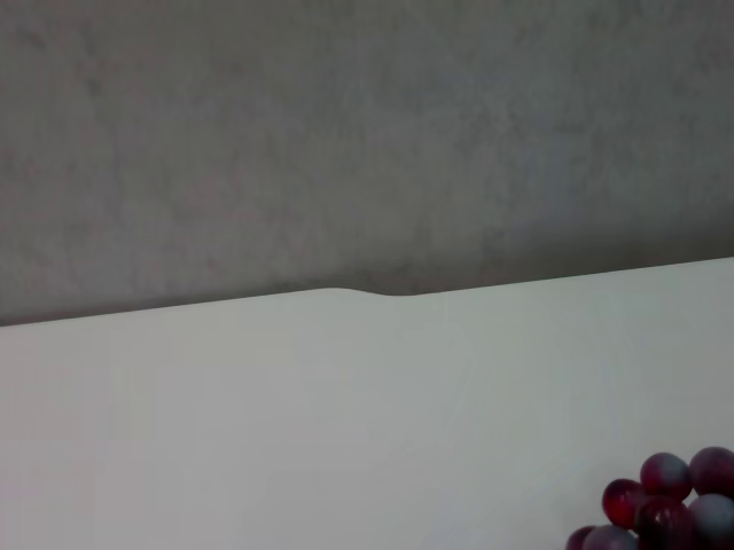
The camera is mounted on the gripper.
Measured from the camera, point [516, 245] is 20.6 inches away.
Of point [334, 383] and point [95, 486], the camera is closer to point [95, 486].
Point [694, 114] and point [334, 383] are 12.5 inches apart.
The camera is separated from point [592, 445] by 14.0 inches.
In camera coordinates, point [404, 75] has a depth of 17.7 inches.
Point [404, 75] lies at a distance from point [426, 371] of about 7.5 inches.
